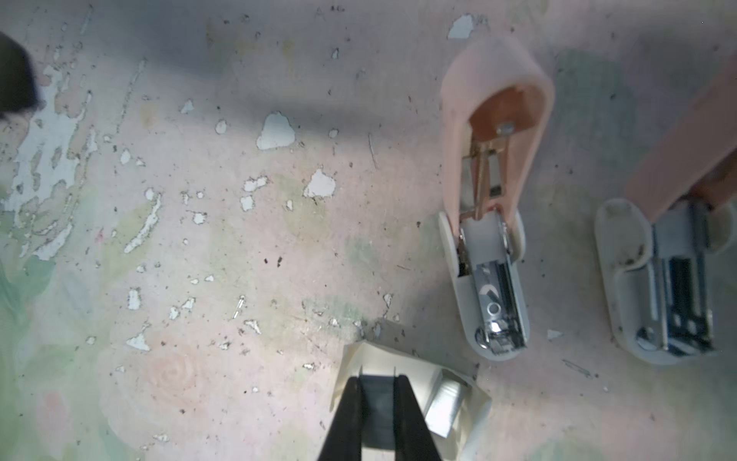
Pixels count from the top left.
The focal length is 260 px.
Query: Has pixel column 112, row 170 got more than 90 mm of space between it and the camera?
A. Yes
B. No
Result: A
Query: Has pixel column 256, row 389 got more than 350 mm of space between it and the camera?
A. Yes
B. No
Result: B
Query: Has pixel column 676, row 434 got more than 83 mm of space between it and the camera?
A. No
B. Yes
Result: B
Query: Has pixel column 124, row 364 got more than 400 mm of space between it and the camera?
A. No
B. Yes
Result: A
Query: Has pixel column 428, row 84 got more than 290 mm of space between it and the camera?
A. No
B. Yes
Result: A
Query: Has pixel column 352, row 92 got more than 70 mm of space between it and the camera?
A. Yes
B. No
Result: A
